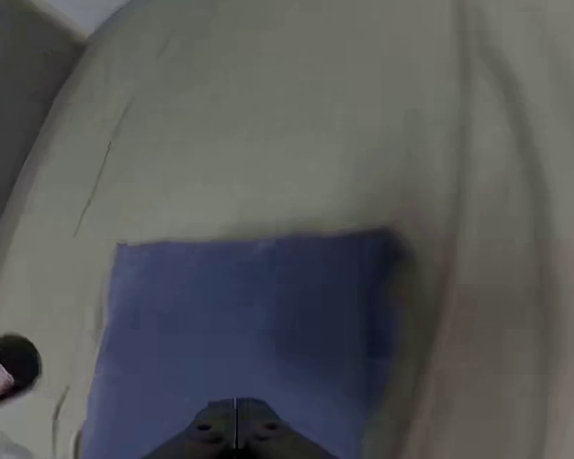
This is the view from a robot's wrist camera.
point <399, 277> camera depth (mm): 225
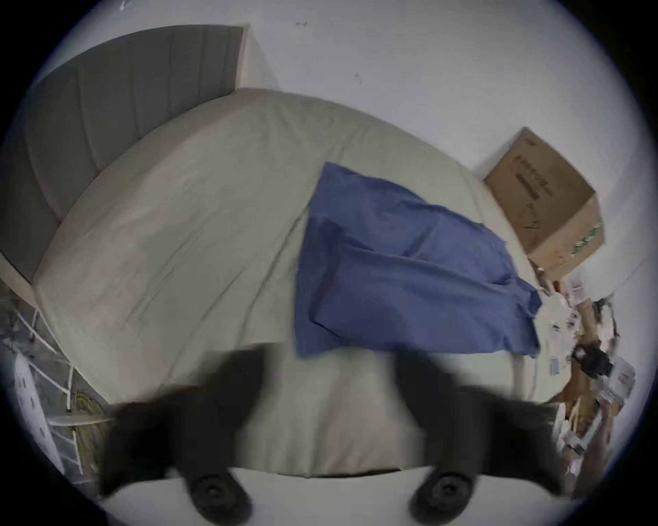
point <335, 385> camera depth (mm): 172
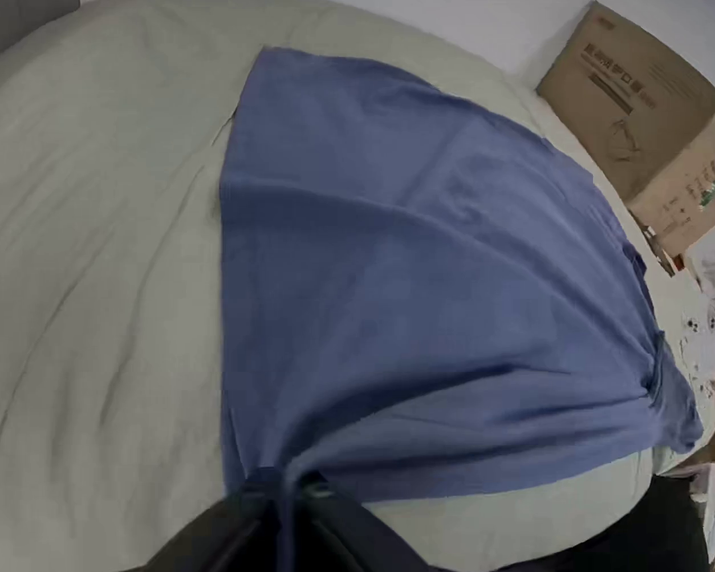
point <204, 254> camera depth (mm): 161
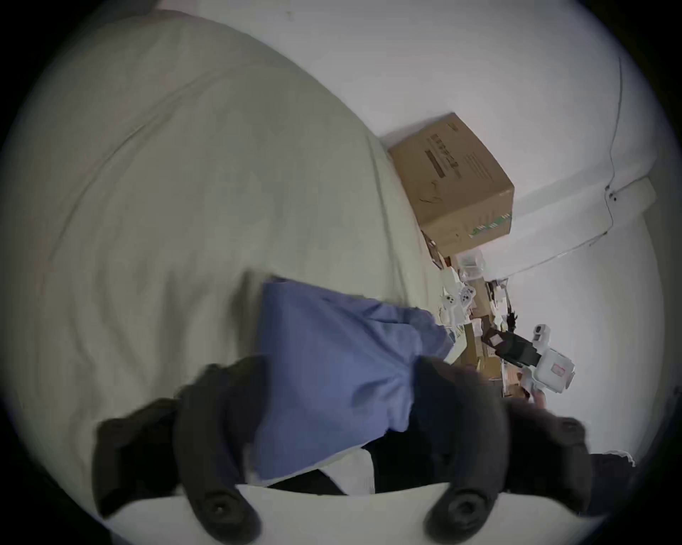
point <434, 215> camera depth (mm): 838
